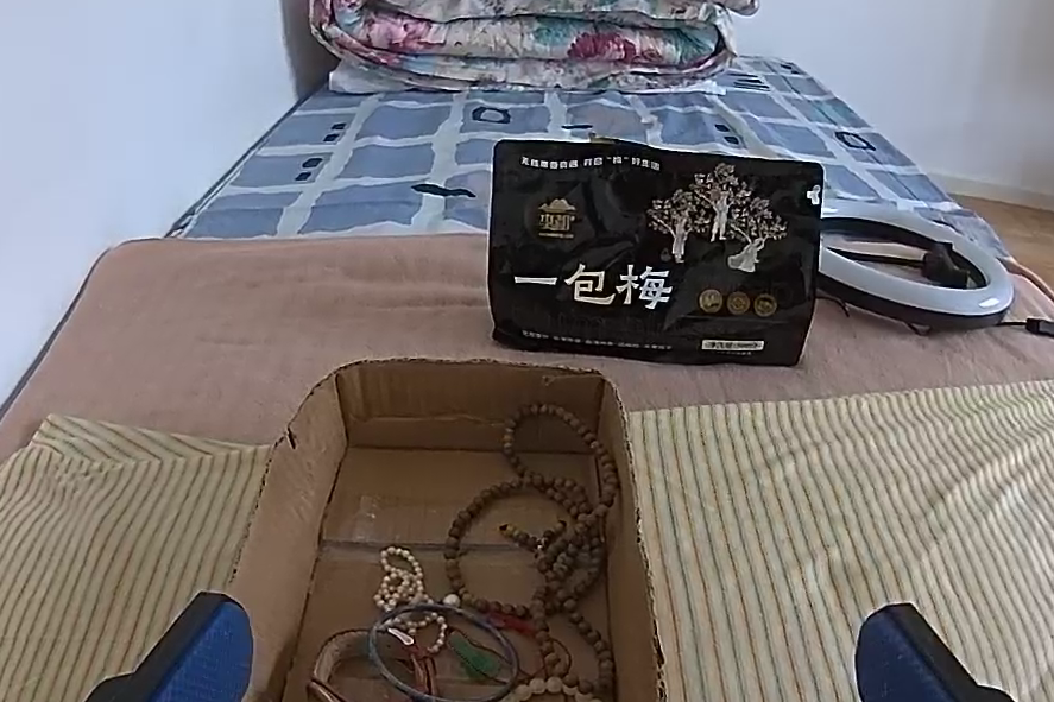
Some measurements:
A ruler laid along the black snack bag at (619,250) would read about 9 inches.
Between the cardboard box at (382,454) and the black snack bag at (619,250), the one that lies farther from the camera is the black snack bag.
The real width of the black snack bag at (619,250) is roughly 6 inches.
